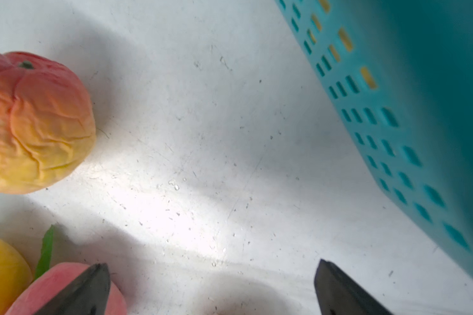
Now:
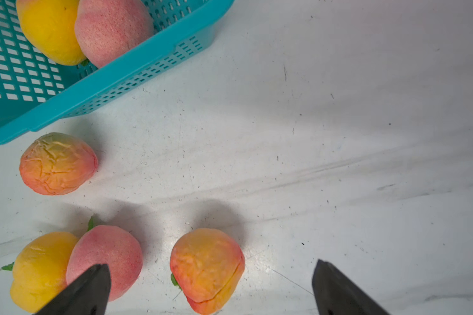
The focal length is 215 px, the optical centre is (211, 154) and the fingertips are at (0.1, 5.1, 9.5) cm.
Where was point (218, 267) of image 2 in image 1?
out of view
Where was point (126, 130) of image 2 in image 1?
[161, 117]
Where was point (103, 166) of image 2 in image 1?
[97, 157]
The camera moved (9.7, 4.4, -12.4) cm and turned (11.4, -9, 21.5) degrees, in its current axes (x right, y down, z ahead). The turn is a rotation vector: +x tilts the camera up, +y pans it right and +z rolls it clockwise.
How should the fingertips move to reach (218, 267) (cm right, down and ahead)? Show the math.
Match in image 1: out of view, so can't triangulate
Estimated depth ≈ 19.7 cm
Right of the camera ≈ 0.6 cm
Down from the camera ≈ 9.7 cm
Offset = (right, down, depth) − fingertips = (0.6, 9.7, 19.7) − (0.1, 5.1, 9.5) = (0.5, 4.6, 10.2) cm
If I closed now, would that point be between the fingertips? no
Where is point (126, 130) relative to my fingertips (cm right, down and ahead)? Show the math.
Match in image 1: (161, 117)
Lens distortion: small
Without the rotation = (161, 117) rotated by (-11.4, 9, -21.5) degrees = (193, 174)
Disparity in x = 193 − 126 = 67 px
Pixels from centre = 193 − 211 = -18 px
Depth = (focal length × move right − pixels from centre × move ahead) / disparity = (215 × 9.7 − (-18) × (-12.4)) / 67 = (2085.5 − 223.2) / 67 = 1862.3 / 67 = 27.8 cm
Right of the camera ≈ -11.0 cm
Down from the camera ≈ -2.8 cm
Offset = (right, down, depth) − fingertips = (-11.0, -2.8, 27.8) − (0.1, 5.1, 9.5) = (-11.1, -7.9, 18.3) cm
If I closed now, would that point be between the fingertips? no
